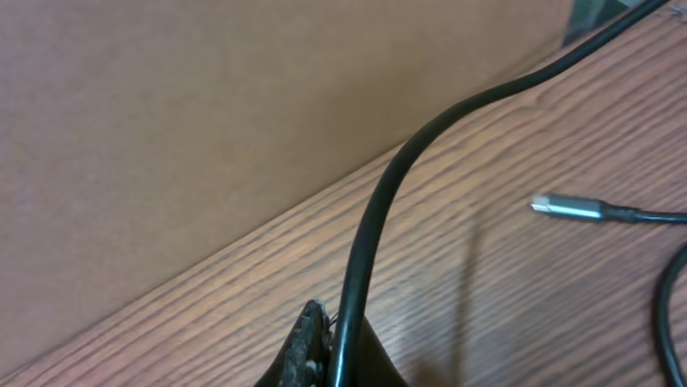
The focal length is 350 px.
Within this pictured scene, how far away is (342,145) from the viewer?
212mm

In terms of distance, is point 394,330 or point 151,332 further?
point 151,332

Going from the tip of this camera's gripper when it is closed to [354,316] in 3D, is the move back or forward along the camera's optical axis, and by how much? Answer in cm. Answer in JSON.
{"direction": "back", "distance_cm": 2.7}

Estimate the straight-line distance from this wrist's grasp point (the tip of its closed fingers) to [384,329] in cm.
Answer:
8.9

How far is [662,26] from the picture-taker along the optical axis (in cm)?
21.7

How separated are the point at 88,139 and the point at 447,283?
176mm

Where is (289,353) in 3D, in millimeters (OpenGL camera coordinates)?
(-10, -31, -67)

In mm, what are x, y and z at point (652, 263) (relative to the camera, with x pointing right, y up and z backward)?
(139, -32, -154)

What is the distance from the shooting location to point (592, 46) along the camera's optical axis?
8.73 inches

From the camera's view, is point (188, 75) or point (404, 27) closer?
point (188, 75)

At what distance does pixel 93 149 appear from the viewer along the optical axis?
0.486 feet

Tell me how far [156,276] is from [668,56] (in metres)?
0.340

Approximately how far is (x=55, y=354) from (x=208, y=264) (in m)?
0.117

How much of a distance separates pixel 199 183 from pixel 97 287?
0.315 feet

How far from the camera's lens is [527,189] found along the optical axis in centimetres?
18.9

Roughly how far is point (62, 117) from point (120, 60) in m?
0.033

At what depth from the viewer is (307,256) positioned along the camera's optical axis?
8.21 inches

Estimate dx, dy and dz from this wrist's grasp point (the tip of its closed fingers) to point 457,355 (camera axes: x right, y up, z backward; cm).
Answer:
(5.4, -4.0, -6.4)

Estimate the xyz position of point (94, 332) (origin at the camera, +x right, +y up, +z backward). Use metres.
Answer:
(-0.161, -0.092, -0.226)

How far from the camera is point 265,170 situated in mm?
199

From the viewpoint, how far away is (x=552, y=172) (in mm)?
190

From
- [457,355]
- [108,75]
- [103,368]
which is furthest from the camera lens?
[103,368]

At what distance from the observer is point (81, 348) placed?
0.223m

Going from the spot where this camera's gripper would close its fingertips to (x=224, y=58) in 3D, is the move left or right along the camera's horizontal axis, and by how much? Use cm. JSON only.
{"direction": "left", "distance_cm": 4.8}

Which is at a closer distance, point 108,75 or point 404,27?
point 108,75

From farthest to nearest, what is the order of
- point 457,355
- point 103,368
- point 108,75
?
point 103,368
point 457,355
point 108,75

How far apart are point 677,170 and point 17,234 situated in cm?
31.9
